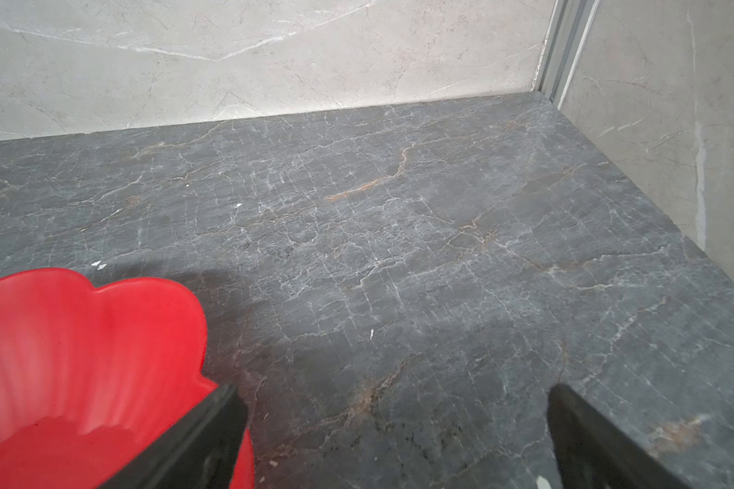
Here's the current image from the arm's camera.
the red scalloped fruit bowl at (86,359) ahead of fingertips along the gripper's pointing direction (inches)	2.4
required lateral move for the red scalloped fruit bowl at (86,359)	left
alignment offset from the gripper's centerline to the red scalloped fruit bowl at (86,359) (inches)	6.8 to the left, 2.2 down
